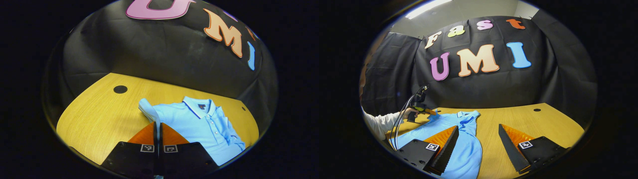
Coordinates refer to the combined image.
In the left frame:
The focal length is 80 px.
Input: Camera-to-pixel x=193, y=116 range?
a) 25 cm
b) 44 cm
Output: a
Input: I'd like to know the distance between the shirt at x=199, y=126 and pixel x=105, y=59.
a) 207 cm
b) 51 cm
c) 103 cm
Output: b
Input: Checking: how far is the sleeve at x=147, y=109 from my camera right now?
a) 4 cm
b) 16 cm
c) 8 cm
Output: b
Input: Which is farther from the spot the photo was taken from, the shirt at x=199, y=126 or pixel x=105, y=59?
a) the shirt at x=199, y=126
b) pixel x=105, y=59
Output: b
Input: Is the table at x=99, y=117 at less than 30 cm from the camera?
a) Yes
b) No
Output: a
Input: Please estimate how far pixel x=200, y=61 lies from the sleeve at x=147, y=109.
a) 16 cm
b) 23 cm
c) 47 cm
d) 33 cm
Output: d
